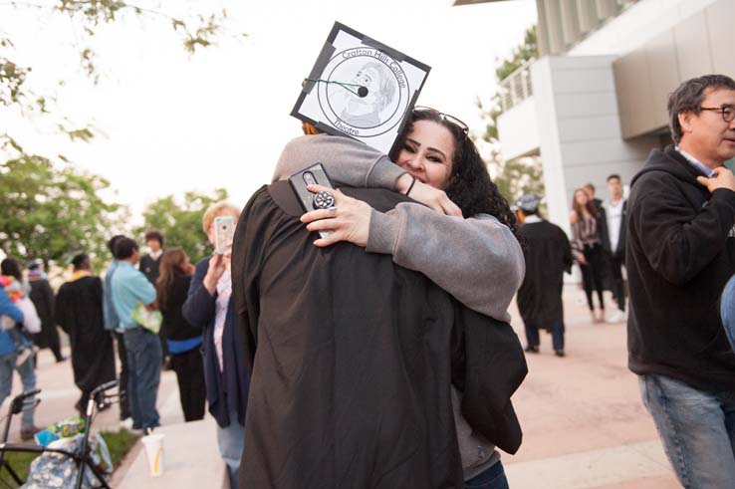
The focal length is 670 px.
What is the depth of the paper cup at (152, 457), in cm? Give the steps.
Edges: (153, 433), (152, 476)
Real size ≈ 24.0 cm
Size in the image = √((153 - 152)² + (476 - 433)²) = 43 px
Distance from the camera = focal length · real size / size in the image = 670 · 24.0 / 43 = 374.0 cm
